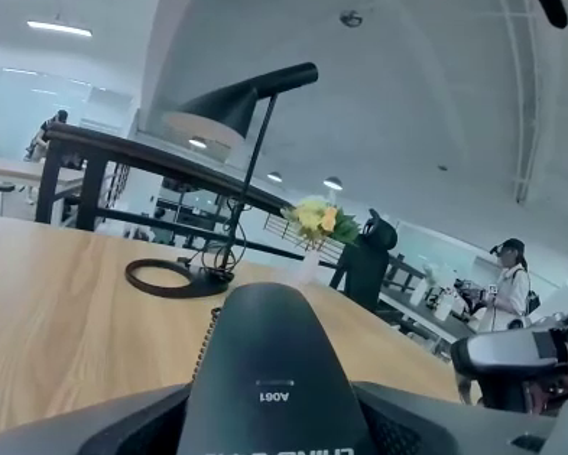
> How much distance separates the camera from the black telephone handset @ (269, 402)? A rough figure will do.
6 cm, roughly.
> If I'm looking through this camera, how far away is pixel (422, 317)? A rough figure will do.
The camera is 120 cm from pixel (422, 317).
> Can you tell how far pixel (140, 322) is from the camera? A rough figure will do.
Roughly 23 cm from the viewpoint.
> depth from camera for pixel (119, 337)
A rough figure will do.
Close to 19 cm.
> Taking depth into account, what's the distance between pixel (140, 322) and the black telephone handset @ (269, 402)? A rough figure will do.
The distance is about 25 cm.
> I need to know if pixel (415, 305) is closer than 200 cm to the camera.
Yes.
